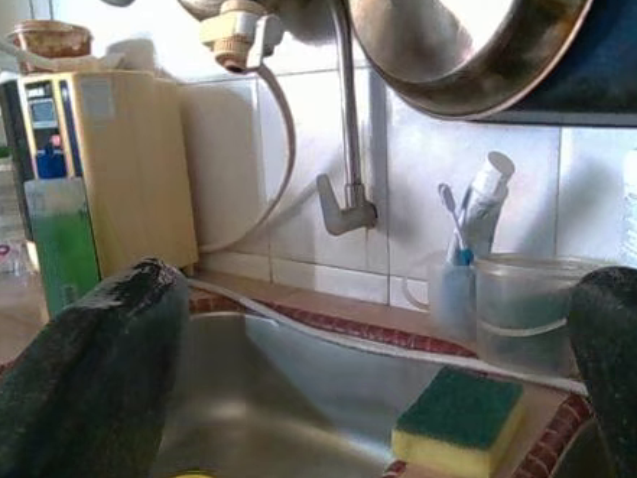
(1) Which sits further from the lens, pixel <630, 376> or pixel <207, 84>?
Solution: pixel <207, 84>
(2) Which sits further from the lens, pixel <561, 360> or pixel <493, 140>?
Solution: pixel <493, 140>
(3) Which sits further from the lens, pixel <280, 390> or pixel <419, 96>?
Solution: pixel <280, 390>
